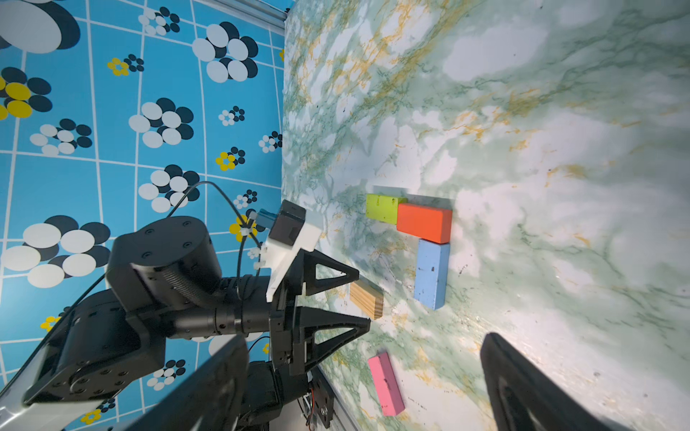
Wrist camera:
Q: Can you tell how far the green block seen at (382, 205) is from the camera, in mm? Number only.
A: 277
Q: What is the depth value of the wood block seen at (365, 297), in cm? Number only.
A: 30.8
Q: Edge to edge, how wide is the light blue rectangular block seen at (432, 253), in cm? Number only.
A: 2.8
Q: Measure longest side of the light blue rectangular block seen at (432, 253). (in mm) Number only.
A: 57
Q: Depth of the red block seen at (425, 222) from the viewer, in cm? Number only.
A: 22.8
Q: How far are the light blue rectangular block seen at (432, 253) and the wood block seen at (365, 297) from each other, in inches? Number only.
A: 4.8
